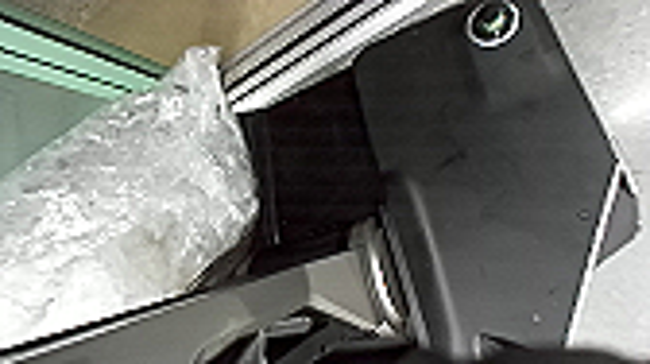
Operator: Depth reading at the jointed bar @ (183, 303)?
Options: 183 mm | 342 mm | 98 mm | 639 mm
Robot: 183 mm
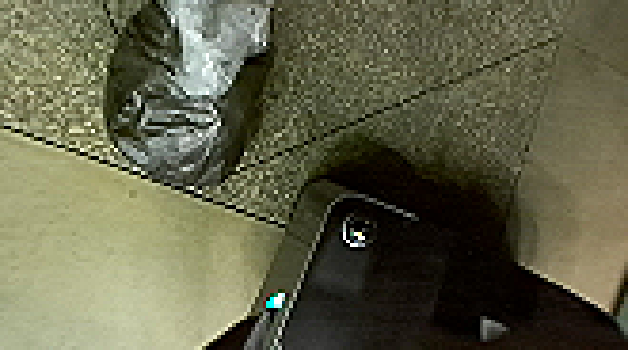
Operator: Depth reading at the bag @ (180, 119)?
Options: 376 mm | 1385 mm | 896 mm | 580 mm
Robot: 580 mm
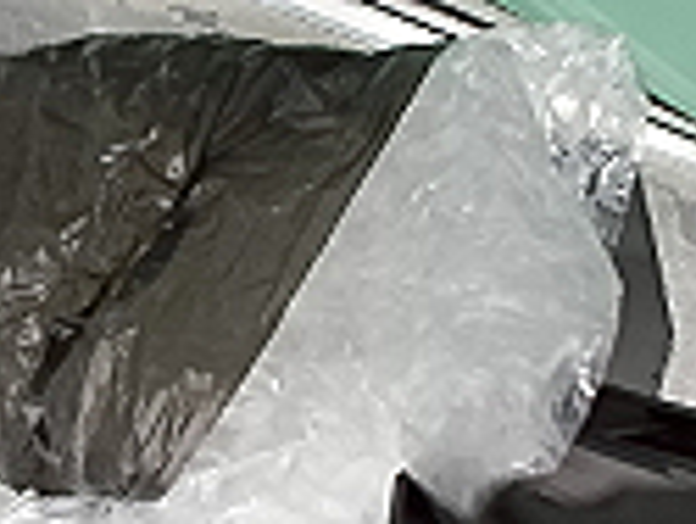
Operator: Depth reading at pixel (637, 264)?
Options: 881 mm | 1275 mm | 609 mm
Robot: 609 mm
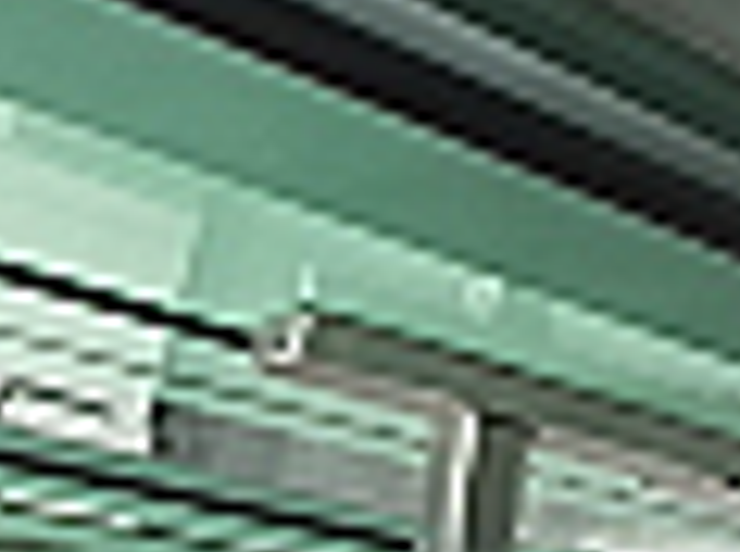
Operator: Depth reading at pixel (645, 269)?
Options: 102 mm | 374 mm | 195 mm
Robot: 195 mm
